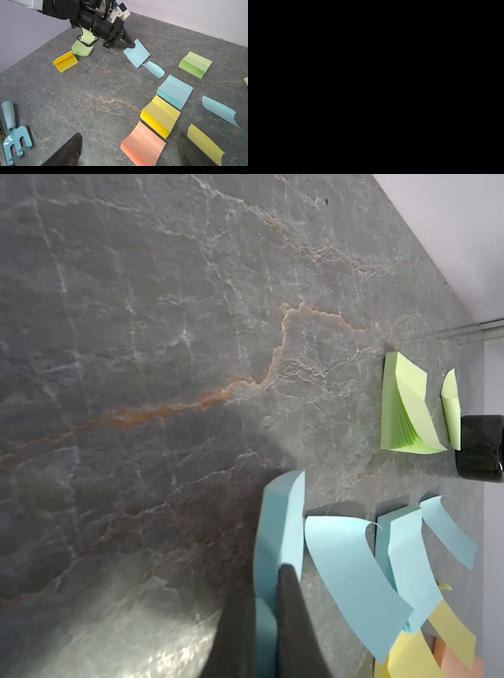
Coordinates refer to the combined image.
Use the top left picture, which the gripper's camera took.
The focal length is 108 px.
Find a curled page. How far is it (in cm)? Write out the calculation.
Position in the image: (154, 69)
Endpoints: (147, 62), (163, 75)
Apparent size = √((163 − 147)² + (75 − 62)²) = 21 px
Actual size ≈ 7.5 cm
Distance from the camera = focal length × actual size ÷ apparent size = 108 × 7.5 ÷ 21 = 38.6 cm
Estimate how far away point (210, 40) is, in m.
0.43
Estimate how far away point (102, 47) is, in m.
0.49
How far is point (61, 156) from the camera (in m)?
0.07
